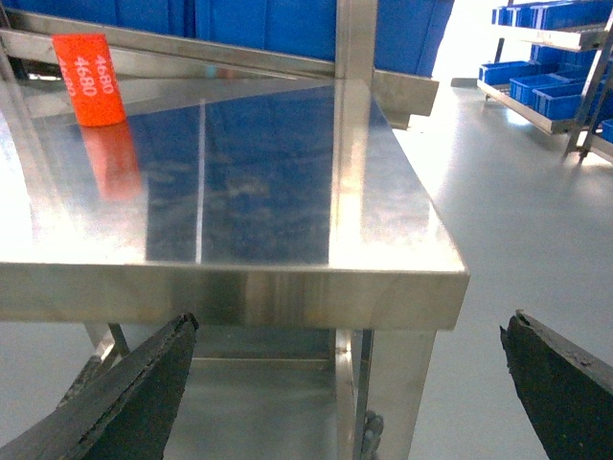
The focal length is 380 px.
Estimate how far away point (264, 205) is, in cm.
25.0
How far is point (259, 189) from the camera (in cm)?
27.3
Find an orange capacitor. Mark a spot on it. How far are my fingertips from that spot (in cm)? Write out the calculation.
Where the fingertips would meet: at (345, 323), depth ≈ 10.1 cm
Orange capacitor: at (83, 55), depth ≈ 36.4 cm
Forward = object depth - fingertip depth = 36.4 - 10.1 = 26.3 cm
Right of the fingertips ≈ -22.6 cm
Down from the fingertips ≈ -19.7 cm
Straight-line distance = sqrt(forward^2 + right^2 + down^2) = sqrt(26.3^2 + (-22.6)^2 + (-19.7)^2) = 39.9 cm
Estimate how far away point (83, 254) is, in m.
0.199
